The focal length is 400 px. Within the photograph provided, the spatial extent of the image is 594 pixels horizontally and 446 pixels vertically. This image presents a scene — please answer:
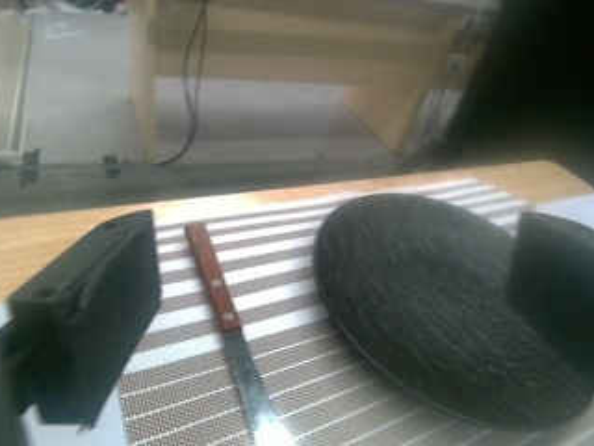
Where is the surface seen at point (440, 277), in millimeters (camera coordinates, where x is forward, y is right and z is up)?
(318, 113, -43)

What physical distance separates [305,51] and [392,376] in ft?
4.775

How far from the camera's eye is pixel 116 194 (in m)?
1.315

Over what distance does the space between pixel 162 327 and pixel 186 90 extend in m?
1.274

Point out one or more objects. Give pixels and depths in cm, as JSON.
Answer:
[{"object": "red-brown handle", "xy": [210, 281], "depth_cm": 26.9}]

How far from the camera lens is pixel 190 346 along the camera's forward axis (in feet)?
0.777

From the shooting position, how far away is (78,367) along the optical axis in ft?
0.210

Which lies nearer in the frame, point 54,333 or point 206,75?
point 54,333

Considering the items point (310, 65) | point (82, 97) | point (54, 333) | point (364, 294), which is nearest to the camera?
point (54, 333)

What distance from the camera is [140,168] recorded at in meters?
1.446

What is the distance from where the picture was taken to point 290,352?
24.9 centimetres

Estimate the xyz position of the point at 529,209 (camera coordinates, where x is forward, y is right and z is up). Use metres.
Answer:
(0.458, 0.264, 0.016)

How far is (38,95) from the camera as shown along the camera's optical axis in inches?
65.72

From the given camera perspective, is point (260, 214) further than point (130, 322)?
Yes

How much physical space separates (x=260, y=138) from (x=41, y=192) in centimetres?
87.0

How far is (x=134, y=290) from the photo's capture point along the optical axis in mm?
81

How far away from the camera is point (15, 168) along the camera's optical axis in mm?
1303

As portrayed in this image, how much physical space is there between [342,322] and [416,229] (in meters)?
0.141
